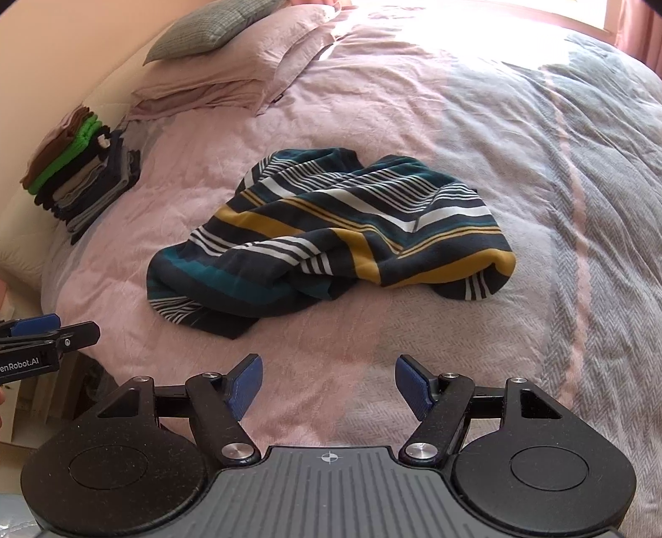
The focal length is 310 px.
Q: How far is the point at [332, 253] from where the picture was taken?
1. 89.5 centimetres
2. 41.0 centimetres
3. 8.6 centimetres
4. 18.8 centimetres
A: 2. 41.0 centimetres
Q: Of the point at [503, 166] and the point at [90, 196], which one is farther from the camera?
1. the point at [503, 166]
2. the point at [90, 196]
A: 2. the point at [90, 196]
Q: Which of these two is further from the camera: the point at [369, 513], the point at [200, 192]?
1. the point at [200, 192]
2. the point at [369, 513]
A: 1. the point at [200, 192]
